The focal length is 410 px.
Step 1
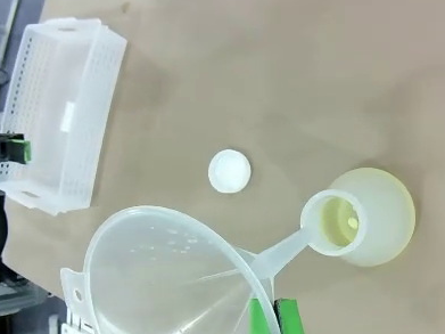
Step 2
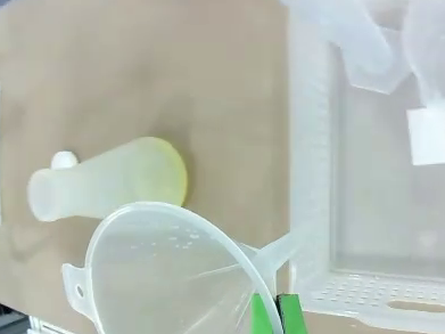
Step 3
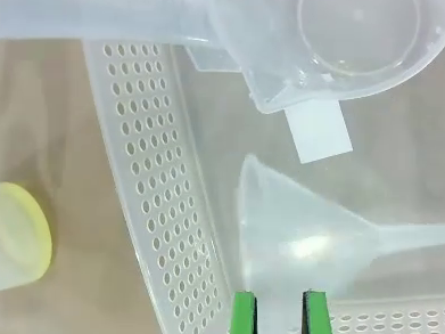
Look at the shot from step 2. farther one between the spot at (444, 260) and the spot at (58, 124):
the spot at (58, 124)
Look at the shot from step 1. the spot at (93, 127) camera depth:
60 cm
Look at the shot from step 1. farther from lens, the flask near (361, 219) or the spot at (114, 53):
the spot at (114, 53)
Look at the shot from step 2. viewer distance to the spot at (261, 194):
43 cm
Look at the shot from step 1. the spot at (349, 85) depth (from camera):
45 cm
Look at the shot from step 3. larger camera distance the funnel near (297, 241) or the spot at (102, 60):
the funnel near (297, 241)
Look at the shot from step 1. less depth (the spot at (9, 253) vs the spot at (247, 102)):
the spot at (247, 102)
